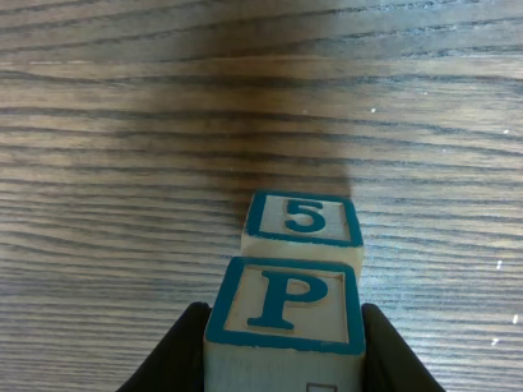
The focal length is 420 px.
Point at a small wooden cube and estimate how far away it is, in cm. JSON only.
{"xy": [285, 336], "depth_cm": 7.6}
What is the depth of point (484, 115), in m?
0.115
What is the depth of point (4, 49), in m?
0.117
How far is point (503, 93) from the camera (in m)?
0.112
